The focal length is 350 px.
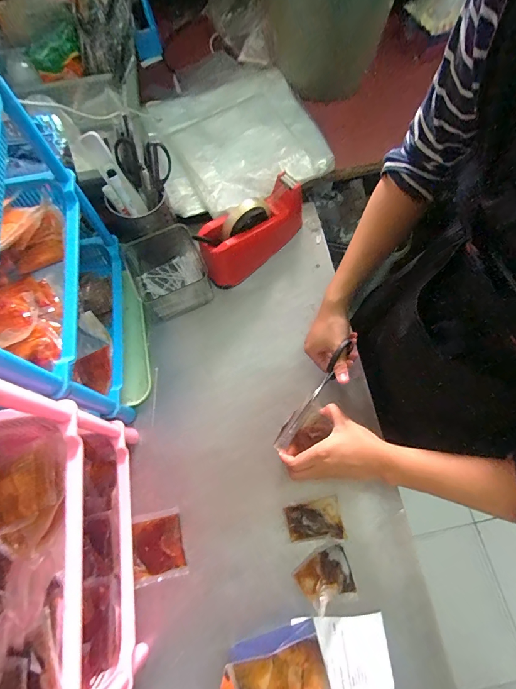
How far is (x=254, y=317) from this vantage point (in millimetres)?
607

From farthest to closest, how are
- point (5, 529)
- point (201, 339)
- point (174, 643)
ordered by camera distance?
point (201, 339), point (174, 643), point (5, 529)

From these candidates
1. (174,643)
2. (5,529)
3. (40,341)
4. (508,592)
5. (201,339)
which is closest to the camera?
(5,529)

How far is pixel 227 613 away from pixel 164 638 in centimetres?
8.6

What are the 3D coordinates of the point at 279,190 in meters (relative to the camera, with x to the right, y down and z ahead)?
(0.036, -0.256, 0.583)

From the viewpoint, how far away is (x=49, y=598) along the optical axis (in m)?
0.33

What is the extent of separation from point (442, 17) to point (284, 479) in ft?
3.06

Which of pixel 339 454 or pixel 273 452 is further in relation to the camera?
pixel 273 452

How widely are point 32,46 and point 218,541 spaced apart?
92.0cm

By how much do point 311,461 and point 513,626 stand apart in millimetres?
1200

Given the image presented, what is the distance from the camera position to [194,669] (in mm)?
445

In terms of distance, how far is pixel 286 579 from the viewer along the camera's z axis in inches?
18.82

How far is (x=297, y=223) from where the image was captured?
0.66m

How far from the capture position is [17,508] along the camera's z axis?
0.35 m

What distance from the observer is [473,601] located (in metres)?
1.15

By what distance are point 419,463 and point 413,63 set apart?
0.80 m

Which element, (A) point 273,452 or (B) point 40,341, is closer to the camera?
(B) point 40,341

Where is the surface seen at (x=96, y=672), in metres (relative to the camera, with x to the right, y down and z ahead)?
(-0.188, 0.380, 0.407)

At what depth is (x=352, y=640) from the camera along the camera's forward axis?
43.6cm

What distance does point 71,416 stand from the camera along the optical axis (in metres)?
0.35

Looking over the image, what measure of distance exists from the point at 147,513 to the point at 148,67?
939 mm

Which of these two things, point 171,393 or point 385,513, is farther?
point 171,393

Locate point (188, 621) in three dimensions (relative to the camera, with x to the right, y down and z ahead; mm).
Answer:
(-93, 366, 463)
